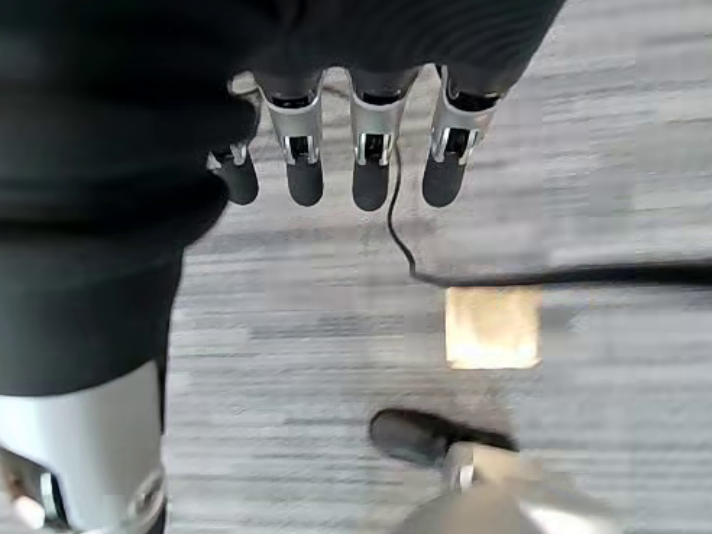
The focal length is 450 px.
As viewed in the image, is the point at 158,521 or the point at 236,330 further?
the point at 236,330

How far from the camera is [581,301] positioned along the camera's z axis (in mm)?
599

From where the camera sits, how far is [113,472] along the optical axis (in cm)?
6.5

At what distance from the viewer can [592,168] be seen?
2.022 ft

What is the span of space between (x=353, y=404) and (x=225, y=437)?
197 millimetres

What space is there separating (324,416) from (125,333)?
0.592 m

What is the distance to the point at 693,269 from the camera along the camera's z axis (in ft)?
1.919

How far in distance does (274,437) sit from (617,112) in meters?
0.626

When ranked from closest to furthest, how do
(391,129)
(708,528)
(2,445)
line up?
(2,445) → (391,129) → (708,528)

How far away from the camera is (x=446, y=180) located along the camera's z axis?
0.178m

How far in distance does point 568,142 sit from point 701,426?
39.5cm

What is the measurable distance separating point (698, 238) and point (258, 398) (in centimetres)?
60.5

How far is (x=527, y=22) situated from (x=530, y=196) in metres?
0.584

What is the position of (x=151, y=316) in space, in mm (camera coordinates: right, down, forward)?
(-28, 7, 62)

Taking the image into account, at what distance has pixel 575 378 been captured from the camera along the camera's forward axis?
594mm

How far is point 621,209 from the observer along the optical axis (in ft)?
1.988

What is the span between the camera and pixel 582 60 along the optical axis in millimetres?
630

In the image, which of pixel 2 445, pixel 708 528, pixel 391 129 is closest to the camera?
pixel 2 445

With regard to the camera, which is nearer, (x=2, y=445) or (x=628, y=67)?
(x=2, y=445)

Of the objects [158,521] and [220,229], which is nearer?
[158,521]

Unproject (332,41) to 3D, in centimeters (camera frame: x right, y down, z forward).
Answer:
(-0.4, -3.2, 6.9)

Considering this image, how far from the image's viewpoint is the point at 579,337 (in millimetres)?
597

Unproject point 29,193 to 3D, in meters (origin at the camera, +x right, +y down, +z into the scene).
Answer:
(-0.033, -0.007, 0.046)
